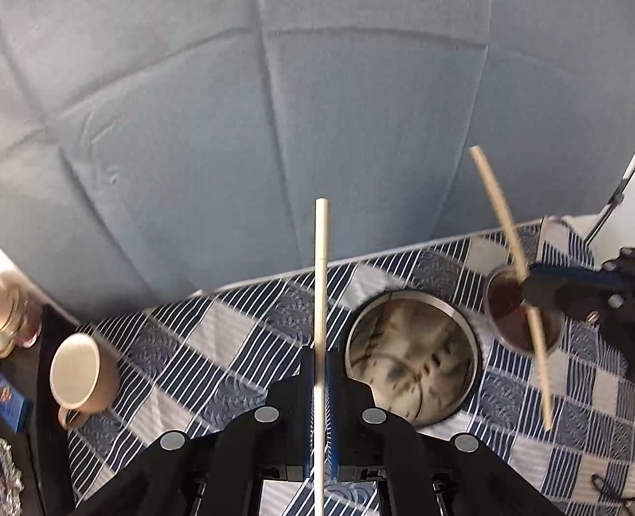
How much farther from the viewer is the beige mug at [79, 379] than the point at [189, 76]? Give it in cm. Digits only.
9.3
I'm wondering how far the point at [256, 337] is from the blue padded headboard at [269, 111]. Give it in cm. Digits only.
26.6
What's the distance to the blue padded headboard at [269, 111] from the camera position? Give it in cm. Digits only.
22.7
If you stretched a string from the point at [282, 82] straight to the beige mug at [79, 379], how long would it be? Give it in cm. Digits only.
41.4
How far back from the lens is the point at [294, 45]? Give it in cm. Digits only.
18.4
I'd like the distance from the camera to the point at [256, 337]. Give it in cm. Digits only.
36.4
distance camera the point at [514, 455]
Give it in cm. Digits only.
25.8
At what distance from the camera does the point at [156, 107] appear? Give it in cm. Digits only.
19.0
